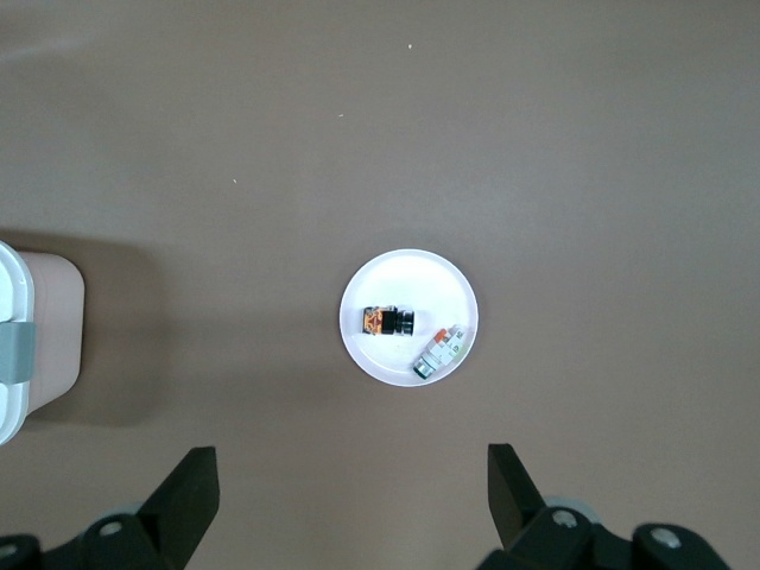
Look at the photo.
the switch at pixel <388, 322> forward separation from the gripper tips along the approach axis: 44 cm
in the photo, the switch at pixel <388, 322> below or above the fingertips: above
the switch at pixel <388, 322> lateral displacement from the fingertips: right: 2 cm
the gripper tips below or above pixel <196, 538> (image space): above
